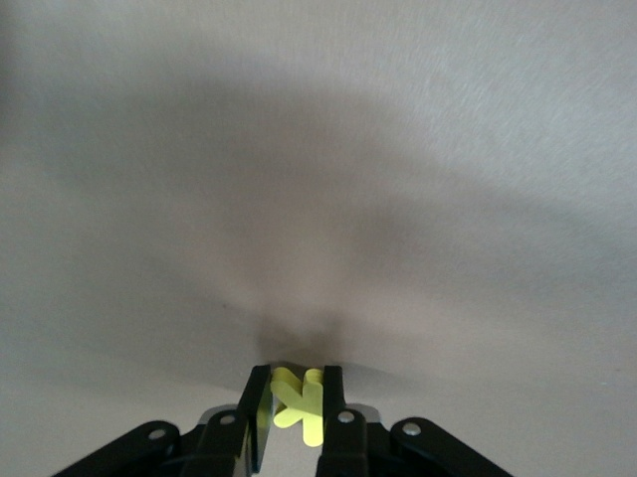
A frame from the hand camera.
(1) I'd like the distance from the camera to pixel [123, 136].
Solution: Maybe 13.3 centimetres.
(2) Is pixel [0, 320] set back farther from the camera than pixel [315, 34]?
Solution: yep
(3) Quick one: depth of pixel [340, 312]?
Solution: 15.4 centimetres or so.
(4) How far from the camera would you say pixel [582, 319] is?
Solution: Close to 15.2 centimetres.
(5) Tell me how far into the scene pixel [257, 186] sits, measured from the camera.
Solution: Around 13.8 centimetres.
